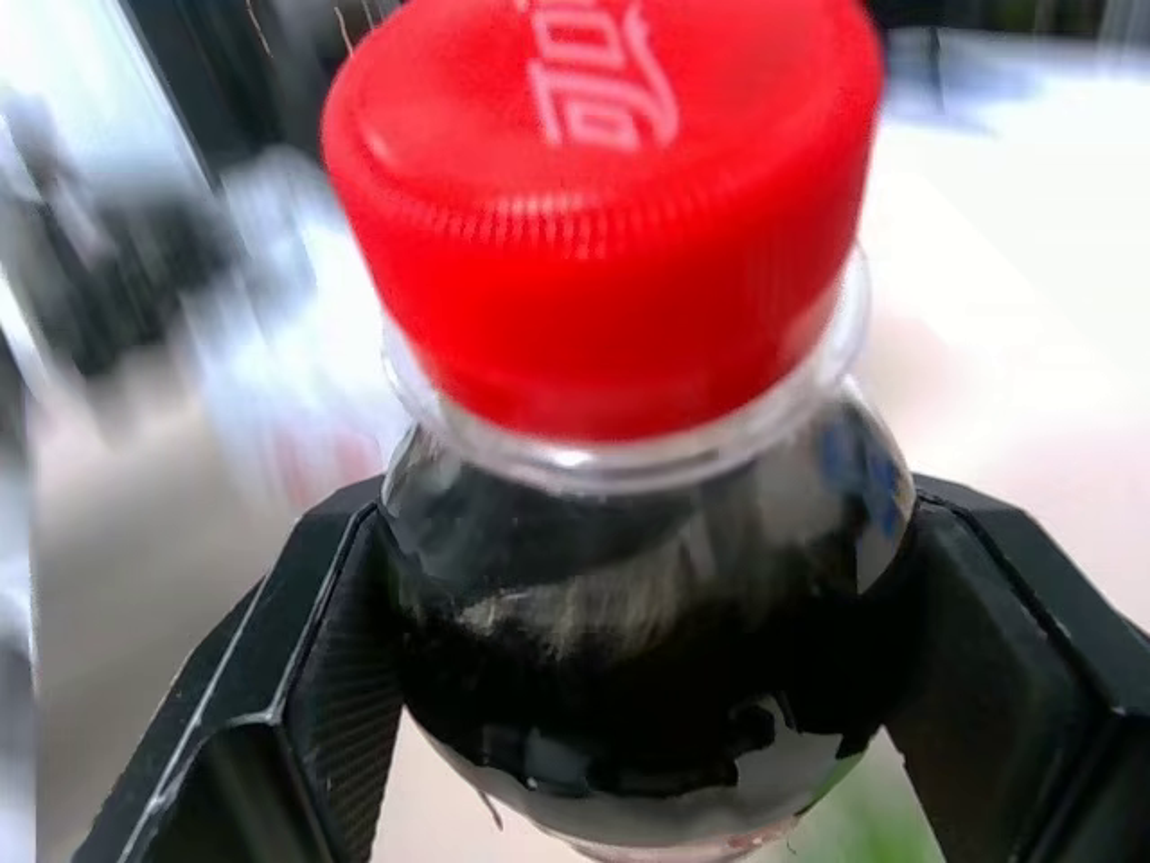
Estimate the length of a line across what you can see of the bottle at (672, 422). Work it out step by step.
Actual span ≈ 4.7 cm
Opposite edges: (405, 443), (871, 408)
Span in pixels = √((871 − 405)² + (443 − 408)²) = 467 px
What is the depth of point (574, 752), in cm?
6.6
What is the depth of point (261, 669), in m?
0.059
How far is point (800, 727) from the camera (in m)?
0.067
